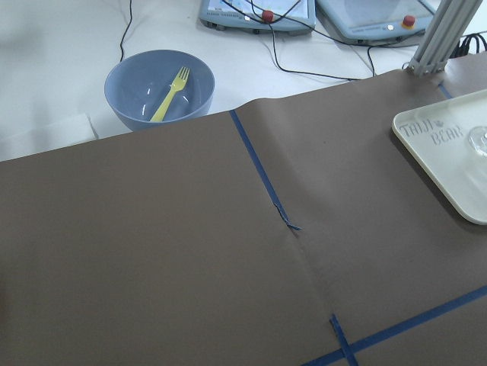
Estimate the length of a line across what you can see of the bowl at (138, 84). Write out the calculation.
Physical span: about 19.2 cm
Edge pixels: (106, 98), (212, 75)
Span in the image = sqrt((212 - 106)^2 + (98 - 75)^2) = 108 px
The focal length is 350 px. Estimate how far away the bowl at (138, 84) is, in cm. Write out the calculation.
Distance from the camera = focal length * physical span / span in the image = 350 * 19.2 / 108 = 62.2 cm
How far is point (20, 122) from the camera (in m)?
0.691
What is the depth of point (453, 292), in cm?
44.1
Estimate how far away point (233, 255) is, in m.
0.454
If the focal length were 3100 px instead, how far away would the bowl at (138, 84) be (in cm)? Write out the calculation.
Distance from the camera = focal length * physical span / span in the image = 3100 * 19.2 / 108 = 551.1 cm
